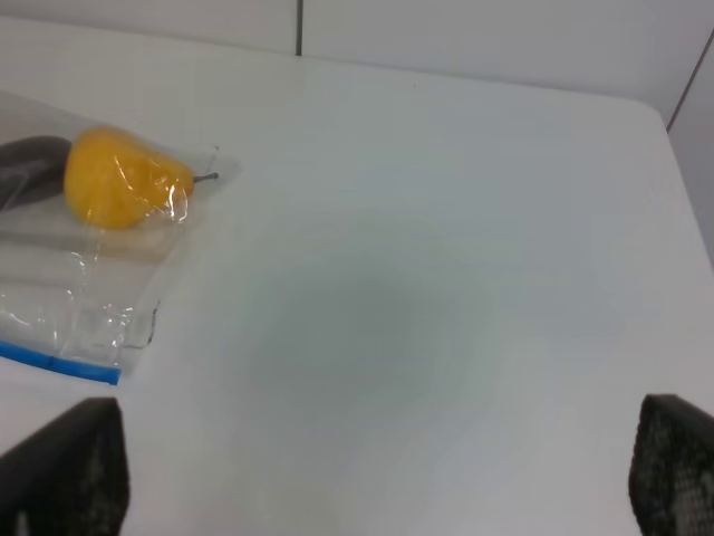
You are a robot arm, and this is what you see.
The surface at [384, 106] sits 66 centimeters from the camera.
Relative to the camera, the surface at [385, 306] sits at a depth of 49 centimeters.
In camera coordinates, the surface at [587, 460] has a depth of 41 centimeters.
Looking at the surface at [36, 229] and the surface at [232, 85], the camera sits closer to the surface at [36, 229].
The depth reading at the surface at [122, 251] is 51 centimeters.
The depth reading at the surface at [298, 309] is 48 centimeters.
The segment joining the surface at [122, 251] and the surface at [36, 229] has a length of 7 centimeters.
